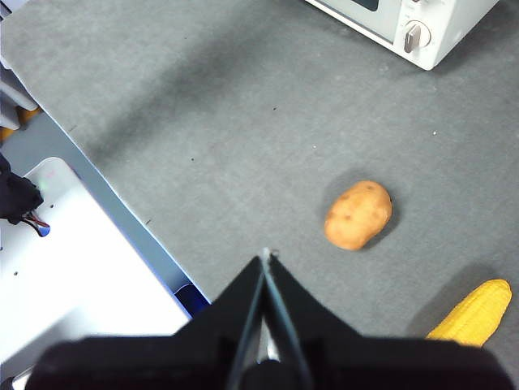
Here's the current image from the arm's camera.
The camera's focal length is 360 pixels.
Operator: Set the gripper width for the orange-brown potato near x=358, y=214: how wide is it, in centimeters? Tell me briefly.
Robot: About 6.2 centimeters.
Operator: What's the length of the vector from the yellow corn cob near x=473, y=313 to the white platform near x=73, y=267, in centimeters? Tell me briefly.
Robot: roughly 49.5 centimeters
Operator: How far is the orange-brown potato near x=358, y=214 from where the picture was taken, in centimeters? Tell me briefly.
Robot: Looks like 41.7 centimeters.
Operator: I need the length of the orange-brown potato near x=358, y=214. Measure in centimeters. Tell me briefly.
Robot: Probably 9.1 centimeters.
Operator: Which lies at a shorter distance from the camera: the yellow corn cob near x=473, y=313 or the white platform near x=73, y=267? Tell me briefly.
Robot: The yellow corn cob, I think.
